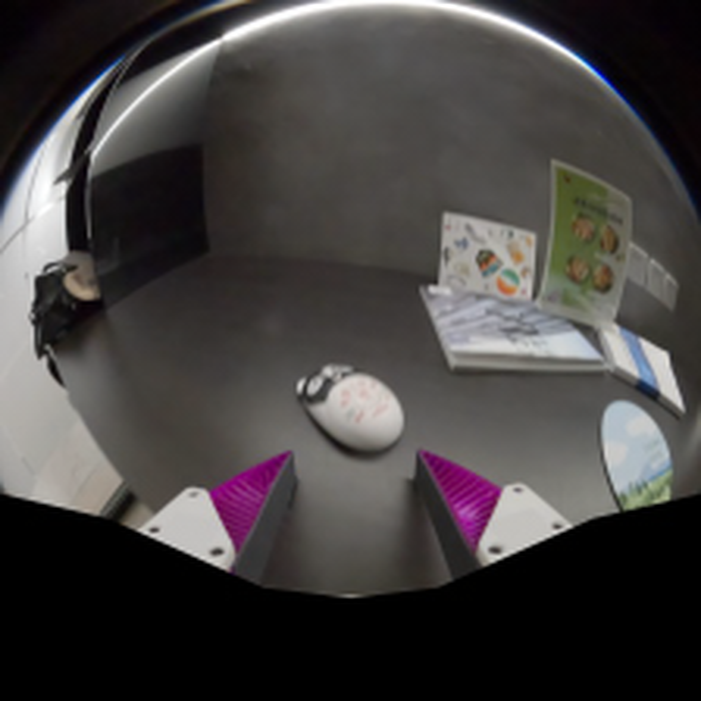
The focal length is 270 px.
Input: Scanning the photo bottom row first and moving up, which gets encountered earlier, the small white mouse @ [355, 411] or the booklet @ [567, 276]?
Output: The small white mouse
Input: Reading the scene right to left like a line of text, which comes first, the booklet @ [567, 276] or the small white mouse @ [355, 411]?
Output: The booklet
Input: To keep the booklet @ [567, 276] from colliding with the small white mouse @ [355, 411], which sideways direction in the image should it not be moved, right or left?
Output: Left
